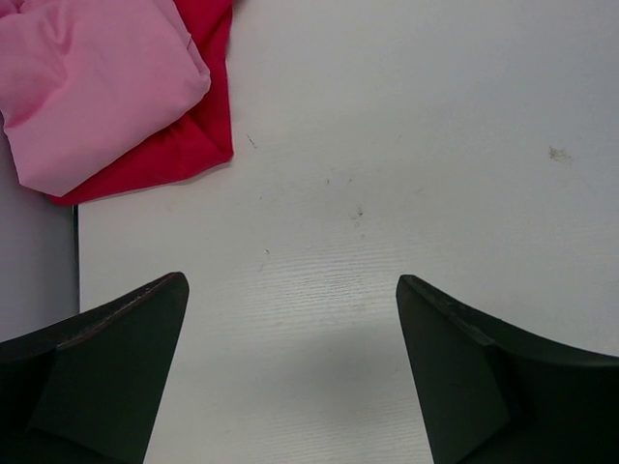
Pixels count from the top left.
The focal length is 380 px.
If the gripper moves 30 cm in the direction it points, is it still short of the light pink t-shirt at pixel (x=87, y=87), or not? Return a boolean. Answer: False
How long is a straight line from the fingertips to the crimson t-shirt at pixel (x=198, y=135)? [centimeters] Leave out the unit. Answer: 25.3
Identify whether the light pink t-shirt at pixel (x=87, y=87) is left or right of the gripper in the image. Answer: left
